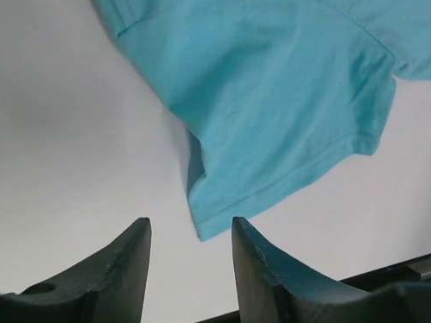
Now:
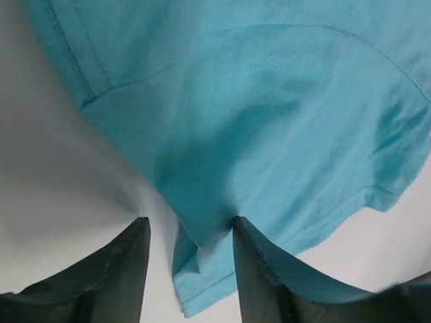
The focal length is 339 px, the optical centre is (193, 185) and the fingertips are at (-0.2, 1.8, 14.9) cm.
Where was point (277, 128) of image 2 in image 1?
[260, 68]
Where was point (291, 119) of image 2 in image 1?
[271, 61]
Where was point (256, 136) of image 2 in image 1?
[244, 73]
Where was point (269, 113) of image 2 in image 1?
[252, 55]
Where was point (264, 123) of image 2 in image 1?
[249, 62]
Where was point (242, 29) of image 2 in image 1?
out of view
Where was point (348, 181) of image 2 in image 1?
[333, 125]
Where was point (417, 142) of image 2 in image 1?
[382, 83]
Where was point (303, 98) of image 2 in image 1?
[277, 44]
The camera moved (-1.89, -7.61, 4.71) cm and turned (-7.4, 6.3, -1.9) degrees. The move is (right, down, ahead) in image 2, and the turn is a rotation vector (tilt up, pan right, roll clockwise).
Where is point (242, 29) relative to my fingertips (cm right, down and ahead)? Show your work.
Match in image 1: out of view, so can't triangulate
Depth ≈ 13.0 cm
Right of the camera = (x − centre x) × depth ÷ focal length = (242 − 193) × 13.0 ÷ 339 = 1.9 cm
Down from the camera = (y − centre y) × depth ÷ focal length = (29 − 185) × 13.0 ÷ 339 = -6.0 cm
Offset = (right, down, depth) − fingertips = (1.9, -6.0, 13.0) − (-0.2, 1.8, 14.9) = (2.1, -7.8, -1.9) cm
Between the fingers? no
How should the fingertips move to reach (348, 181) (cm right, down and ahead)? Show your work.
Match in image 1: (333, 125)
Lens distortion: small
Without the rotation = (333, 125) rotated by (7.4, -6.3, 1.9) degrees = (297, 86)
Parallax in y = 86 − 181 = -95 px
Pixels from centre = 86 − 185 = -99 px
Depth = (focal length × move down − pixels from centre × move ahead) ÷ parallax = (339 × (-7.61) − (-99) × 4.71) ÷ (-95) = (-2579.79 − (-466.29)) ÷ (-95) = -2113.5 ÷ (-95) = 22.2 cm
Right of the camera = (x − centre x) × depth ÷ focal length = (348 − 193) × 22.2 ÷ 339 = 10.2 cm
Down from the camera = (y − centre y) × depth ÷ focal length = (181 − 185) × 22.2 ÷ 339 = -0.3 cm
Offset = (right, down, depth) − fingertips = (10.2, -0.3, 22.2) − (-0.2, 1.8, 14.9) = (10.4, -2.1, 7.3) cm
Between the fingers? no
